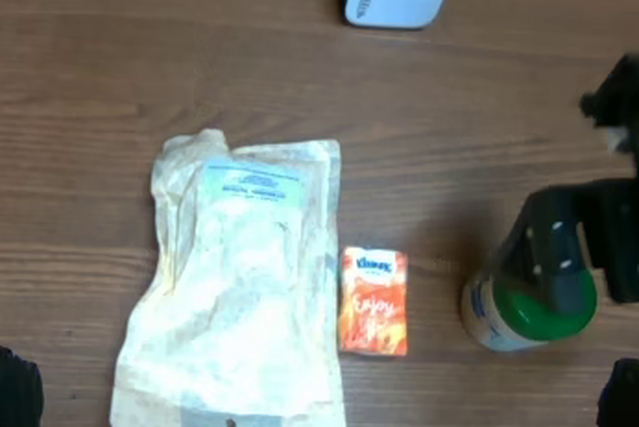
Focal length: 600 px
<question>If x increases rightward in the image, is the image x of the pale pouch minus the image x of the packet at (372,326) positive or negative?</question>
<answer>Negative</answer>
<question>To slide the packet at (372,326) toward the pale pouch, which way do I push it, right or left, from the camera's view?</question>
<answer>Left</answer>
